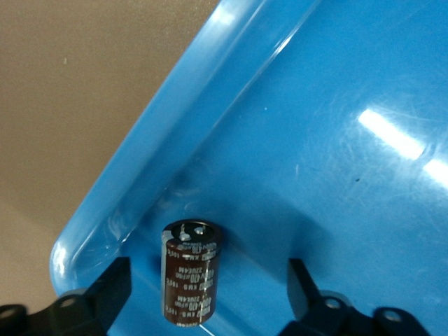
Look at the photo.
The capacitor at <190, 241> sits 0.05 m from the gripper's fingertips.
